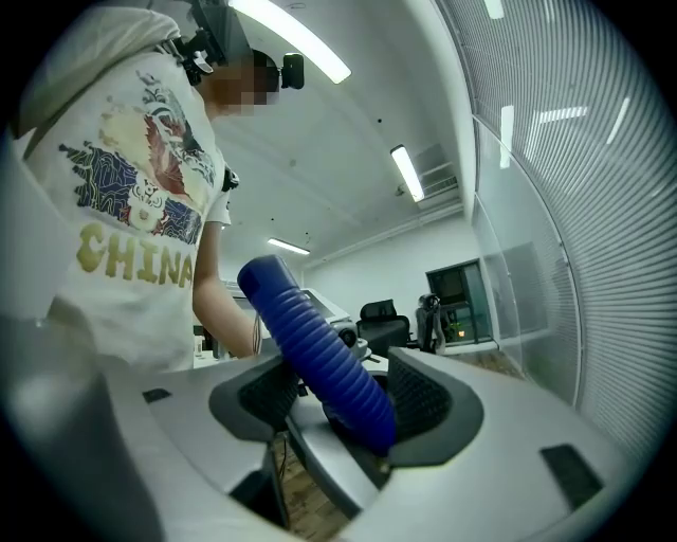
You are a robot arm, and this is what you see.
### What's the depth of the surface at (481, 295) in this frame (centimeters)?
288.0

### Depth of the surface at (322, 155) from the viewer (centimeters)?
253.1

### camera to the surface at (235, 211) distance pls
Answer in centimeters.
338.3

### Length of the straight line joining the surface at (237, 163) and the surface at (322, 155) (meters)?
1.584

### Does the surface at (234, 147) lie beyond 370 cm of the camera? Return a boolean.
false

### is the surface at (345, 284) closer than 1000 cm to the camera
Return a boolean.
true

